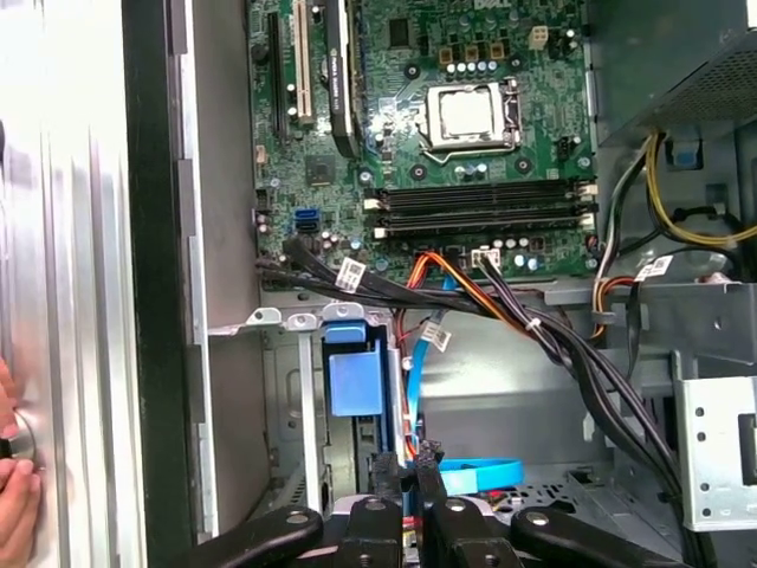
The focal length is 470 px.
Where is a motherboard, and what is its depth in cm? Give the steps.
Location: (421, 124)
Edge pixels: (254, 140), (589, 140)
Size in the image = 589 - 254 = 335 px
True size: about 24.2 cm
Depth = focal length * true size / size in the image = 470 * 24.2 / 335 = 34.0 cm
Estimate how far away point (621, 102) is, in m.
0.30
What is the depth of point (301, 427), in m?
0.35
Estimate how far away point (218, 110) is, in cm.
27.9
